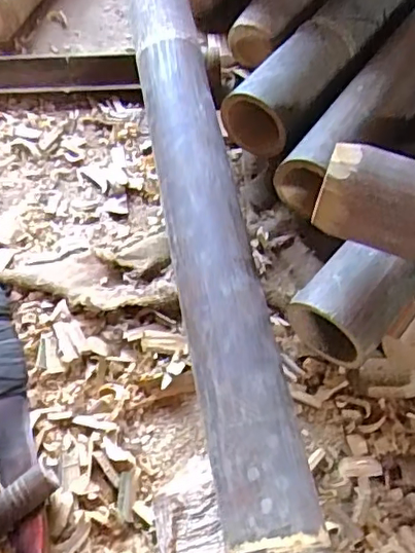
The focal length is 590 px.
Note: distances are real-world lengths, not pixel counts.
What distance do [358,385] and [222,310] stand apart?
0.17m

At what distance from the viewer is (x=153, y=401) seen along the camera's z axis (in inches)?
20.43

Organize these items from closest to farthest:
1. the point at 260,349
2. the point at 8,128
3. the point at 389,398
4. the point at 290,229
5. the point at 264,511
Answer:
the point at 264,511, the point at 260,349, the point at 389,398, the point at 290,229, the point at 8,128

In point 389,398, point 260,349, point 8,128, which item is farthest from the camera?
point 8,128

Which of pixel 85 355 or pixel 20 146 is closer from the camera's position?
pixel 85 355

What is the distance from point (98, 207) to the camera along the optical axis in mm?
617

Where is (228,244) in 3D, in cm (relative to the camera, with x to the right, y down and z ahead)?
(1.6, -2.5, 45.8)

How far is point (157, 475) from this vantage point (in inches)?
19.42

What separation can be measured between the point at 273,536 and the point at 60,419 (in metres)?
0.23

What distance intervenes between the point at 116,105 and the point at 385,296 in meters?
0.39

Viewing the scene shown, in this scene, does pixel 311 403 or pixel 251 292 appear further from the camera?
pixel 311 403

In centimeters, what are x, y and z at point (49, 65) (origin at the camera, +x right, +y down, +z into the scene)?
(-18.3, -24.6, 68.4)

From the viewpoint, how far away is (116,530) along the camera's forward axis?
470mm

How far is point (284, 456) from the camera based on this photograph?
0.38m

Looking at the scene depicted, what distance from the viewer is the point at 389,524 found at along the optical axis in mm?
471

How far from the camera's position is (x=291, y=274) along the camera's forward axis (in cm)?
58.1

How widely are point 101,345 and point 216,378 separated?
157mm

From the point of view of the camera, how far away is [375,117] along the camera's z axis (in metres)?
0.57

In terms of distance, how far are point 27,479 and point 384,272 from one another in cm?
32.1

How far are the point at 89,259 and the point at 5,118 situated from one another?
219mm

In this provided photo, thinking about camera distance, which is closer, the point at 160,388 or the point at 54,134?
the point at 160,388

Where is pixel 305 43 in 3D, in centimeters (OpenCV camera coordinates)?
(10.5, -25.0, 62.3)

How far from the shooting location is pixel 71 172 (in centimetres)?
64.0
